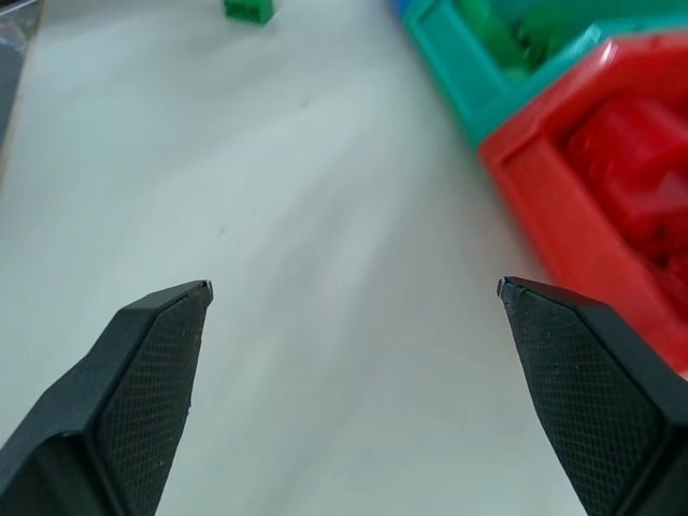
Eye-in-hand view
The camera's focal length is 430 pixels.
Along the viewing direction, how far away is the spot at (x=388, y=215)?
Roughly 21.6 cm.
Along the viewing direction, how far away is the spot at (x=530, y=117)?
Roughly 18.5 cm.
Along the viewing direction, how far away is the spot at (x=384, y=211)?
Roughly 21.8 cm.
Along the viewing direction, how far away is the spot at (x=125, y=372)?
Roughly 6.2 cm.
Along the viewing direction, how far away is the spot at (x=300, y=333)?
Roughly 18.1 cm.
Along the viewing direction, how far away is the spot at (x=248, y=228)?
Roughly 21.3 cm.
